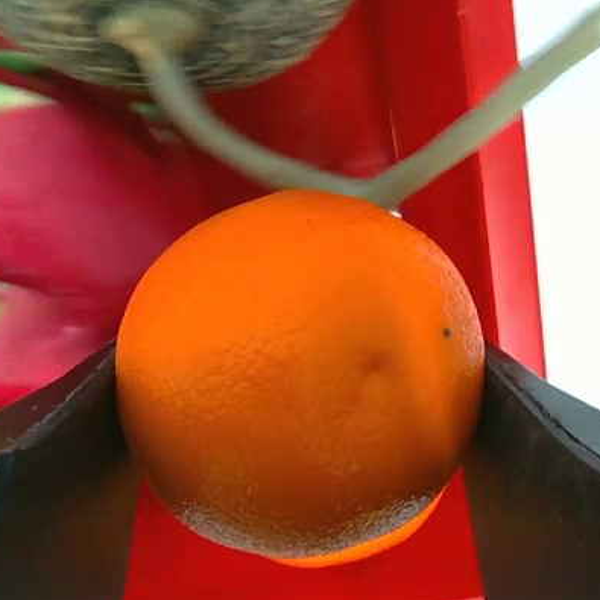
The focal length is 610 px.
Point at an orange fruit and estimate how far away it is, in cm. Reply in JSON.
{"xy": [300, 348], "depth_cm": 10.2}
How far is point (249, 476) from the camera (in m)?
0.104
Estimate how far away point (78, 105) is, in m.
0.168
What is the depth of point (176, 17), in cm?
14.4
